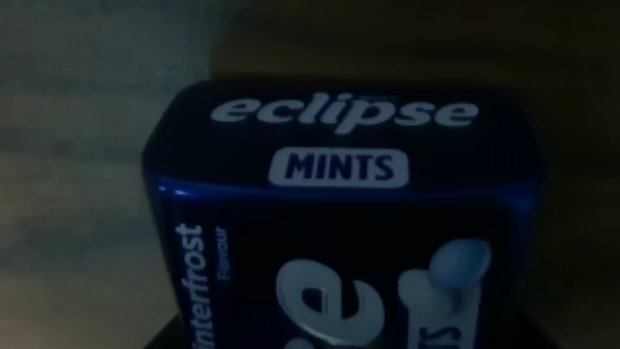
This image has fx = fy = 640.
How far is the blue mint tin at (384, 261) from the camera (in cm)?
5.7
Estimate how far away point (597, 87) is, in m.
0.076
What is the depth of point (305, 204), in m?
0.055
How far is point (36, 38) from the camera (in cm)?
7.5
